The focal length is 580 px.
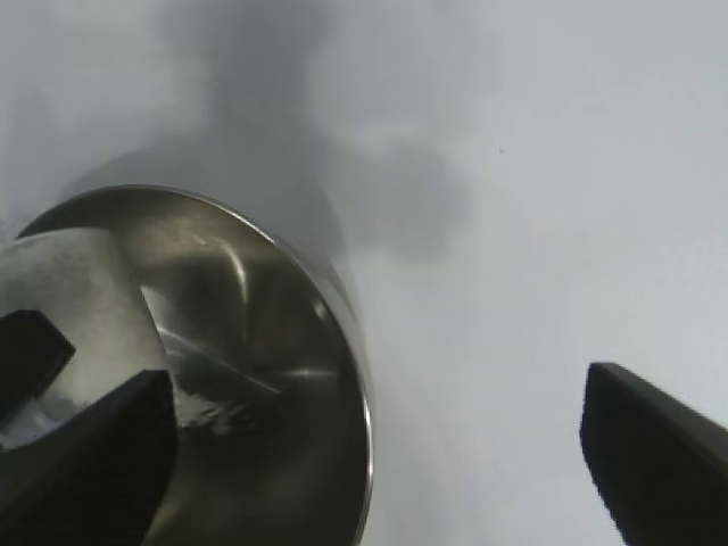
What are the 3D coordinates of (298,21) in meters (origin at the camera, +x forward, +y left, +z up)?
(0.295, 0.035, 0.120)

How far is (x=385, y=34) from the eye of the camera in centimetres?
28.4

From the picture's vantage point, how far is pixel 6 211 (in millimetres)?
337

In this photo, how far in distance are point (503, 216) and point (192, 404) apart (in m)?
0.180

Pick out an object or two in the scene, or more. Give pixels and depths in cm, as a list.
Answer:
- container [284, 375]: 28.7 cm

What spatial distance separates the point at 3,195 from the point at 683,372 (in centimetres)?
36.4

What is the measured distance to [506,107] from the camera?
27.0 cm

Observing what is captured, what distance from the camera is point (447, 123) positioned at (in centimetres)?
27.6

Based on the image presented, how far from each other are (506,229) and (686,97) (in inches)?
3.64

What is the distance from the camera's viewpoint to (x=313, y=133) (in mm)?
293

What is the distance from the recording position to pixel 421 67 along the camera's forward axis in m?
0.280

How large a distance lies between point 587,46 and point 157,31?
0.218m

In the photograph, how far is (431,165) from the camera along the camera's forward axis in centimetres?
27.8

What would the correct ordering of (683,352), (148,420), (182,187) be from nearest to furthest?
(148,420), (683,352), (182,187)

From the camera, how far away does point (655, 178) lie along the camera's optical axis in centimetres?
25.4

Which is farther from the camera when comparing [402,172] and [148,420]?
[402,172]

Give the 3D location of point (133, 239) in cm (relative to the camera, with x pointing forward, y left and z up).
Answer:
(27.6, 11.0, 1.0)
